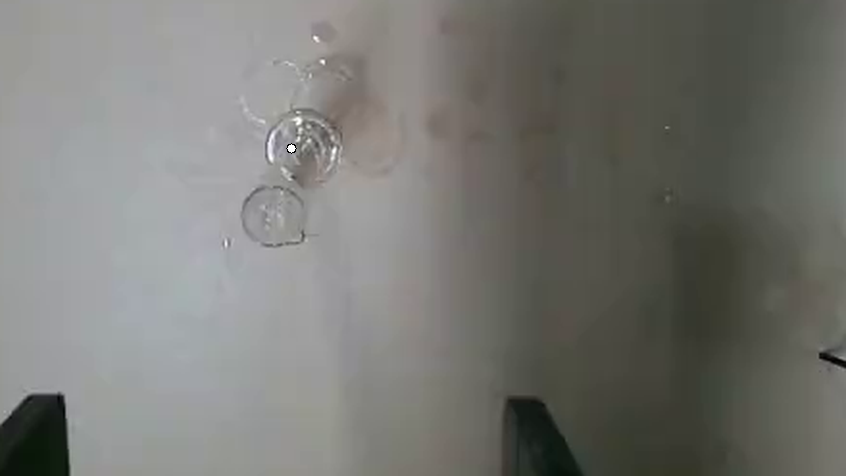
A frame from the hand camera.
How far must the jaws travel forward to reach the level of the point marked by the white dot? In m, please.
approximately 0.437m
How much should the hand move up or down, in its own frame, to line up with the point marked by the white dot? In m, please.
0.011m up
